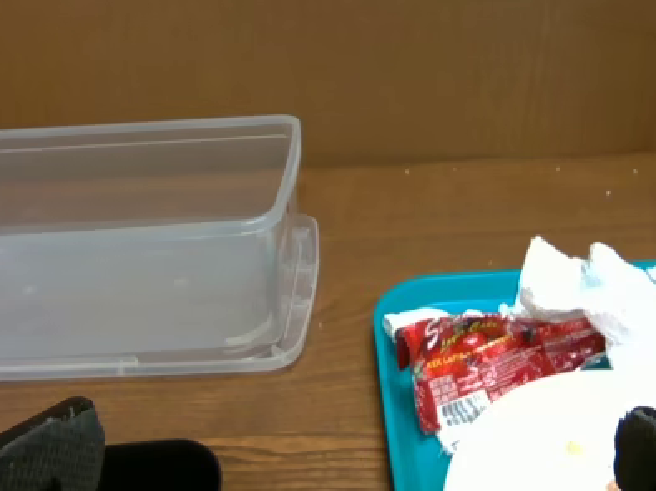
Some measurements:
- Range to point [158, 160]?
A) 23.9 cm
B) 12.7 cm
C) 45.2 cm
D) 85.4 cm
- C
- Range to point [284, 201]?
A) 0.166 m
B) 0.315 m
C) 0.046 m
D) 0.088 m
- B
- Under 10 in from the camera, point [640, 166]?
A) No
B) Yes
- A
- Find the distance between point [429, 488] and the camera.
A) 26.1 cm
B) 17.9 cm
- A
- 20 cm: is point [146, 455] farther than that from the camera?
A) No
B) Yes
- B
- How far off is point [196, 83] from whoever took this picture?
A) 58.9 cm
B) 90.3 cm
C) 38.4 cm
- A
